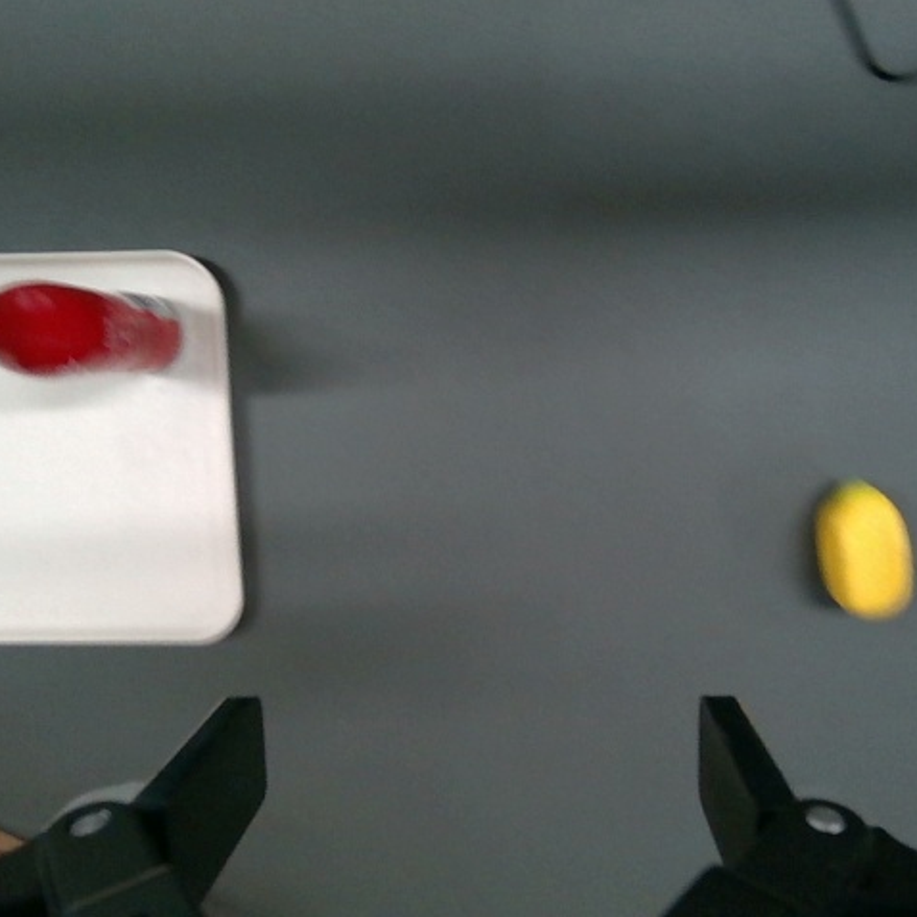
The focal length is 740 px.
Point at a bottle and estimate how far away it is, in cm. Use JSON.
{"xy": [39, 327], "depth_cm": 37.2}
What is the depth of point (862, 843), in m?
0.090
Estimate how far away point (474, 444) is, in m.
0.511
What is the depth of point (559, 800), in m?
0.544
